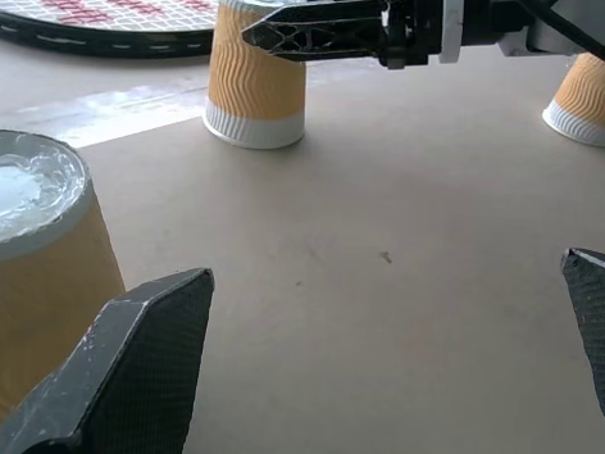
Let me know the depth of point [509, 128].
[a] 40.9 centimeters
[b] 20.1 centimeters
a

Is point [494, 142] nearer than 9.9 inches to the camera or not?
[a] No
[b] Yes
a

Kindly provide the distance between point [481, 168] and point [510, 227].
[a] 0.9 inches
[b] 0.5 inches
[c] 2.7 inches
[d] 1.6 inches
c

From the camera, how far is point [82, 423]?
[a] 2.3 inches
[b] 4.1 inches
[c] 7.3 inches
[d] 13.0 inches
a

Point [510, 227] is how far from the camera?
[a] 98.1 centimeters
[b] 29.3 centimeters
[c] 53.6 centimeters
b

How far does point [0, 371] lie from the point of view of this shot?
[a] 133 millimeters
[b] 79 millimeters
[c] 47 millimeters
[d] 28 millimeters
a

